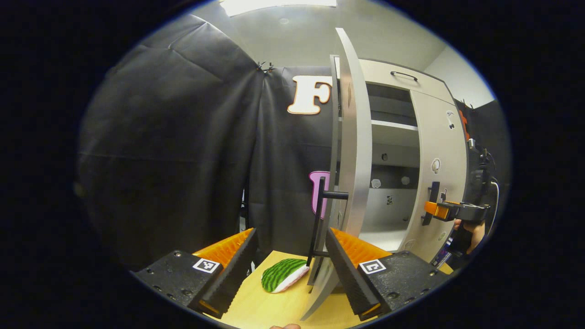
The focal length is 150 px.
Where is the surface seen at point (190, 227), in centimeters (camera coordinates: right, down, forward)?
(-34.5, 23.5, 37.0)

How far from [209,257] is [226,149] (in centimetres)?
52.9

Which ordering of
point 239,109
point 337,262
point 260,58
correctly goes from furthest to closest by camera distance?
point 260,58
point 239,109
point 337,262

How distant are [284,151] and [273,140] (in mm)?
89

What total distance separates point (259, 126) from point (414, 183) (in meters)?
0.86

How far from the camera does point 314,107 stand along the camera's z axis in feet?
2.29

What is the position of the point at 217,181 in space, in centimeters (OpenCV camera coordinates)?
(-28.4, 6.3, 50.6)

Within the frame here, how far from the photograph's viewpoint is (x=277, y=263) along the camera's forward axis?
56.3cm

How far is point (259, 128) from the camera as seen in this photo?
72.6 centimetres

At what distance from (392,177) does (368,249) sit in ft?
2.06

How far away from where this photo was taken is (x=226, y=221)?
0.56 m

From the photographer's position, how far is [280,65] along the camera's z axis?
30.97 inches

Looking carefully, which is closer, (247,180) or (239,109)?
(239,109)

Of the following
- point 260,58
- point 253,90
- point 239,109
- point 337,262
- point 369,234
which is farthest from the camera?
point 260,58

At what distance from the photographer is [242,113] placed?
60.9 cm

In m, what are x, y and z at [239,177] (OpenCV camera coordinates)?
(-0.233, 0.053, 0.621)

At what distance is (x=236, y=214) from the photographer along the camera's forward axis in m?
0.62

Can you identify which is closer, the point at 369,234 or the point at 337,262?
the point at 337,262

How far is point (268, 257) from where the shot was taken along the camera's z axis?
747 mm

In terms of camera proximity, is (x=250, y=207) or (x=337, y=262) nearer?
(x=337, y=262)

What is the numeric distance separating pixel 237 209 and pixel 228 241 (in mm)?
585

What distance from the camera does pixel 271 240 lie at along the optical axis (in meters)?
0.78

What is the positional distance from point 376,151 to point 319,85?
508mm
